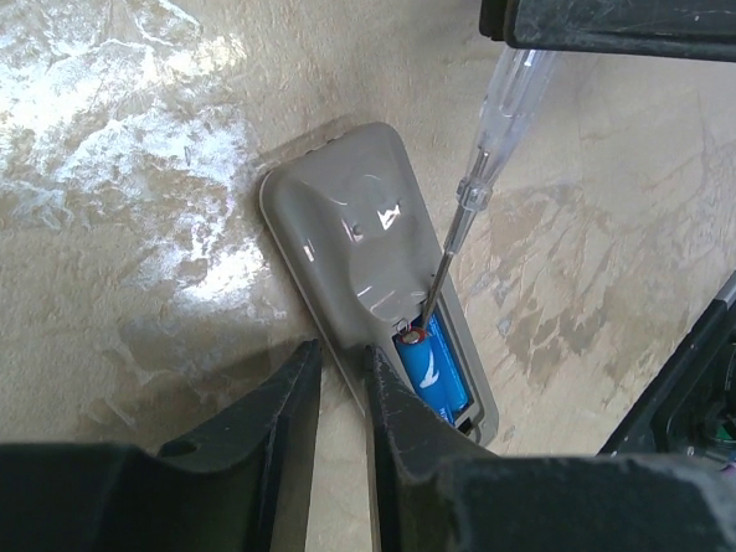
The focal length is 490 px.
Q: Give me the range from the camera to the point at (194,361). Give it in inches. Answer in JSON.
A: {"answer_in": 5.3}
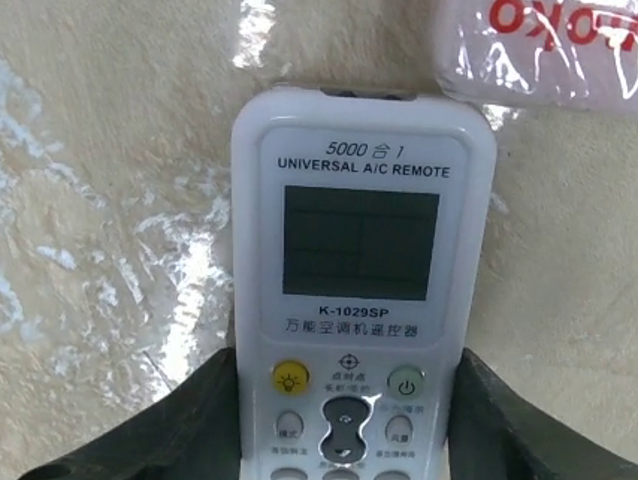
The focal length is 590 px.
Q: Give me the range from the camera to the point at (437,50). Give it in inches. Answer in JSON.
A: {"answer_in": 4.1}
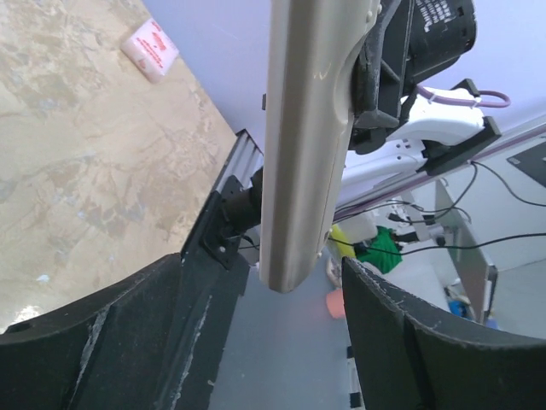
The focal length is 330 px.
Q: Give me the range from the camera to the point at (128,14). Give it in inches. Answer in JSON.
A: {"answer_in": 22.0}
